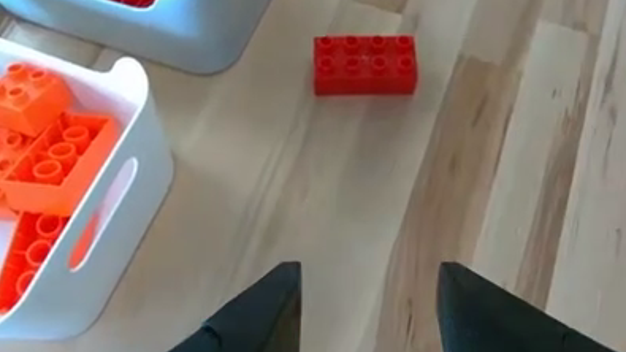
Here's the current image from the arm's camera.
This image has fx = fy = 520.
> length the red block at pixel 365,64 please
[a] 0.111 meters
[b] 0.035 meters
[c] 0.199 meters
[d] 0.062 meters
d
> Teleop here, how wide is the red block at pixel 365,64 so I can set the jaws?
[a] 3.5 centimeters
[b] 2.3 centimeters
a
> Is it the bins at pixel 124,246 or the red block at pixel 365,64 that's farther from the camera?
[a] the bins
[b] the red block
b
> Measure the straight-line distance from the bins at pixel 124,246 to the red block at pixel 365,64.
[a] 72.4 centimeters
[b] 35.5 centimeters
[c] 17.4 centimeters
c
